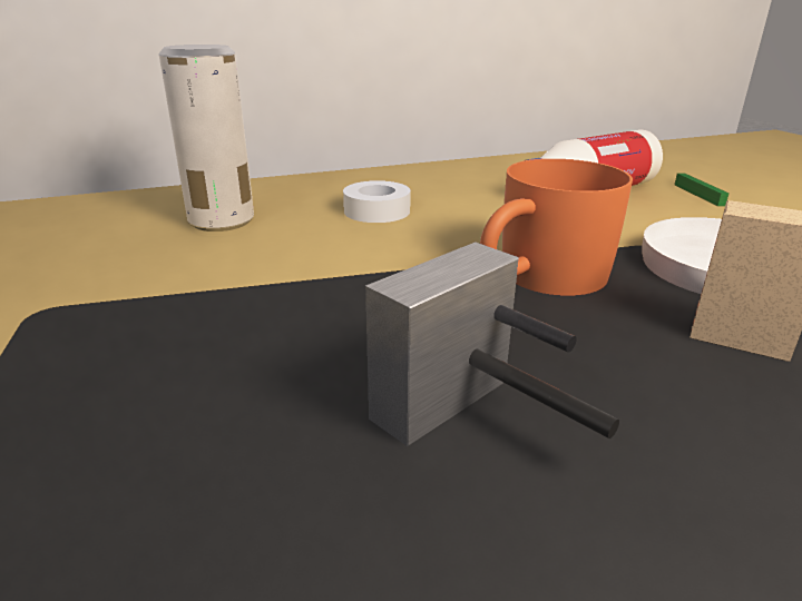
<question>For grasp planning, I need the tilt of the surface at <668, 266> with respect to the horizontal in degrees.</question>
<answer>approximately 85 degrees</answer>
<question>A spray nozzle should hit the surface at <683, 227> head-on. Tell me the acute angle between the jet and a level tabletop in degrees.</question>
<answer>approximately 6 degrees</answer>
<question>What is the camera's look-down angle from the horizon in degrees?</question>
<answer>approximately 28 degrees</answer>
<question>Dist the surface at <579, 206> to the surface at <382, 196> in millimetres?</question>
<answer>approximately 193mm</answer>
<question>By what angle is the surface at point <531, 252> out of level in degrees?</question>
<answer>approximately 87 degrees</answer>
